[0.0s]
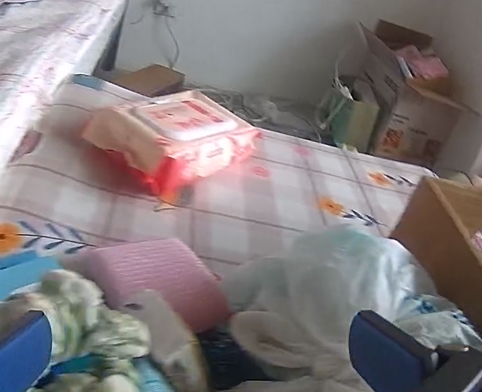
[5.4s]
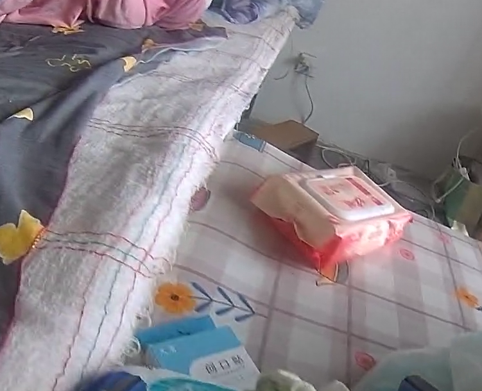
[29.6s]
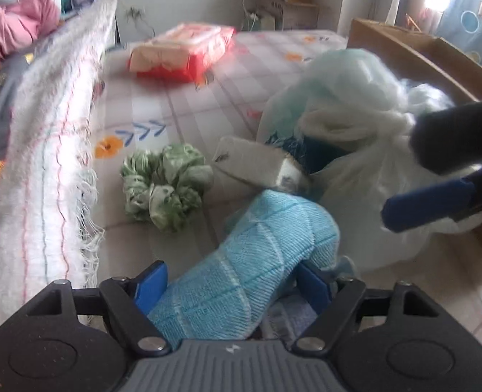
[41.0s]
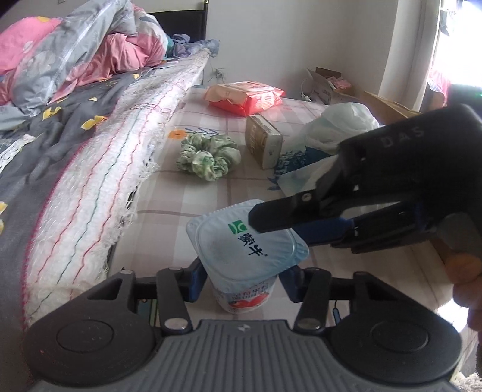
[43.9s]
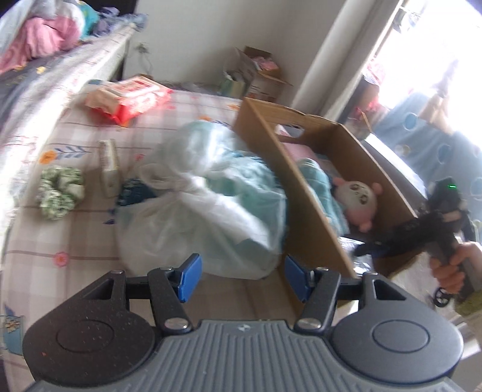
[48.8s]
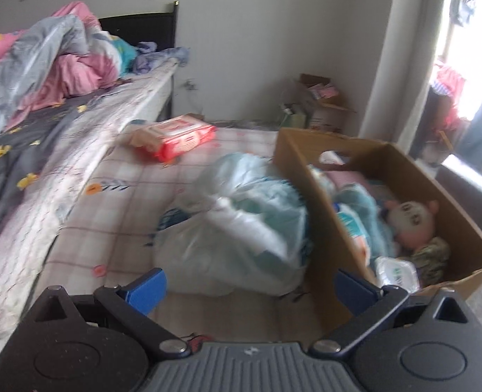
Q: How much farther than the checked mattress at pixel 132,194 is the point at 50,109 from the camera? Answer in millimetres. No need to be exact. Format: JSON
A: {"answer_mm": 323}
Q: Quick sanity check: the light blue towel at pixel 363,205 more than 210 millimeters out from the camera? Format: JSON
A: {"answer": true}
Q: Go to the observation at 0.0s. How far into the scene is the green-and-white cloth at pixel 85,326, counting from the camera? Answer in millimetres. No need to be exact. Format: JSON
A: {"answer_mm": 218}
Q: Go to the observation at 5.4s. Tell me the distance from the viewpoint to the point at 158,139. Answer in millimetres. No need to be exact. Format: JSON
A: {"answer_mm": 529}
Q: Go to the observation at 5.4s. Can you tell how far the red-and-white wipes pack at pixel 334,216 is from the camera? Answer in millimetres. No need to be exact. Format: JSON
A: {"answer_mm": 489}
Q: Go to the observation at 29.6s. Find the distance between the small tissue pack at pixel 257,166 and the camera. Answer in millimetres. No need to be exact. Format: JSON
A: {"answer_mm": 171}
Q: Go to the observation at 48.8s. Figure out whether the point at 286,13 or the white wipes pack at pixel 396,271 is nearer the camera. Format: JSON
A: {"answer": "white wipes pack at pixel 396,271"}
